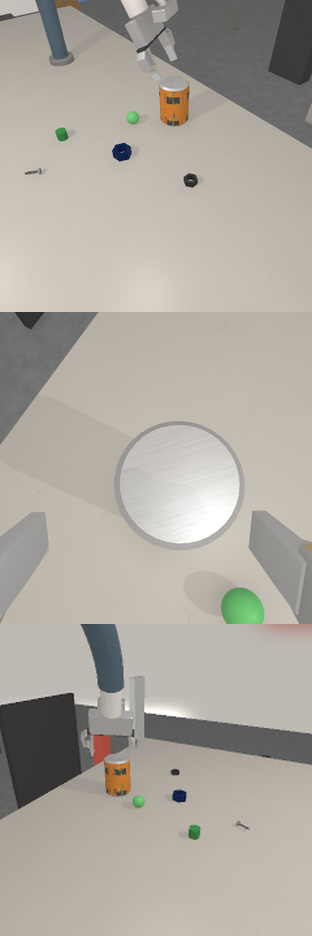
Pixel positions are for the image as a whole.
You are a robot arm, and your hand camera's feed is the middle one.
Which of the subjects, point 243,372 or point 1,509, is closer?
point 1,509

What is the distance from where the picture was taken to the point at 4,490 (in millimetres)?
255

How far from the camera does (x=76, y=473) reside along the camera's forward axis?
0.26 m

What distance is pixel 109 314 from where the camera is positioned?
29.1 centimetres

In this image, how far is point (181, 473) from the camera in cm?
14.2

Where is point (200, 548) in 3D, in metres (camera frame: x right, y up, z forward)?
(0.042, -0.076, 0.239)

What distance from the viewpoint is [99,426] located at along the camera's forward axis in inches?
10.44

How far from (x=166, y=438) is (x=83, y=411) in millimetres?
155

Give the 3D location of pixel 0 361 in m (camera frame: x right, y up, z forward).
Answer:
(-0.743, 0.512, 1.216)

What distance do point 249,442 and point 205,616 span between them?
169mm

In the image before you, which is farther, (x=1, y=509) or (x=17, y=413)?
(x=17, y=413)

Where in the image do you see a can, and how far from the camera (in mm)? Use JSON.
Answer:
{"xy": [178, 485], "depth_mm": 141}

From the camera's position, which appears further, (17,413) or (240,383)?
(17,413)

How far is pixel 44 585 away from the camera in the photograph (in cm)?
23.6

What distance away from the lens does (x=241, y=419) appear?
0.26 metres

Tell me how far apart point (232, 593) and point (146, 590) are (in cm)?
7.7

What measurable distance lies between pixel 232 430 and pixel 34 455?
0.20 metres

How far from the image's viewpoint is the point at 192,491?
0.14 meters

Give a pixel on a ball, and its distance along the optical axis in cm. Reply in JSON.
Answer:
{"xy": [242, 607], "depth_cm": 19.9}
